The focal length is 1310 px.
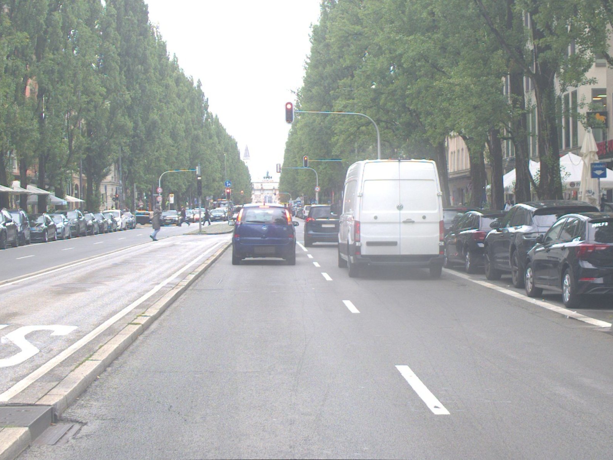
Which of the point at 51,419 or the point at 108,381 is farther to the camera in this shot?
the point at 108,381

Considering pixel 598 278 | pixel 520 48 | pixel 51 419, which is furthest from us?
pixel 520 48

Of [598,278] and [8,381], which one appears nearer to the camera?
[8,381]

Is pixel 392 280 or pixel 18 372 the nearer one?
pixel 18 372

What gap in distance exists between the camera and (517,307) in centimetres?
1978

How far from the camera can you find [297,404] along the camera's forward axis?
1016 centimetres

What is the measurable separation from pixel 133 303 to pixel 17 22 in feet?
180

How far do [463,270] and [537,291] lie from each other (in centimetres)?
893

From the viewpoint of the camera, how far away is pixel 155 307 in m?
18.3

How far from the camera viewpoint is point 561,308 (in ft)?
64.9

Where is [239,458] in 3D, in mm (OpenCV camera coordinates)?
(-413, 1391, 8045)

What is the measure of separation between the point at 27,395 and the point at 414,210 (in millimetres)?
18005

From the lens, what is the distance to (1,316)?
54.8 feet

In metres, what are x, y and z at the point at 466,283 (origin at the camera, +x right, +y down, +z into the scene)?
(3.20, 1.05, 26.32)

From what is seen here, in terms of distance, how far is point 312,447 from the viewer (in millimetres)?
8445

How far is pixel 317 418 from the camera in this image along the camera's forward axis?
9447 mm

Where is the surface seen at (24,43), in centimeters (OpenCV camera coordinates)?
(-1529, -1004, 7090)

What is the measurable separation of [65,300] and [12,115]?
5794cm

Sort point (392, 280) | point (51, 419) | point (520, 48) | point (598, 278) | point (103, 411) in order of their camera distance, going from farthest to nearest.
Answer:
point (520, 48) > point (392, 280) > point (598, 278) > point (103, 411) > point (51, 419)

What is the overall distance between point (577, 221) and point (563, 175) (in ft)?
83.5

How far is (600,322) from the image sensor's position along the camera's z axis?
57.4 feet

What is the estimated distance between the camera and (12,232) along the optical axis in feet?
177

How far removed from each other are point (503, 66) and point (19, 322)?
118 ft
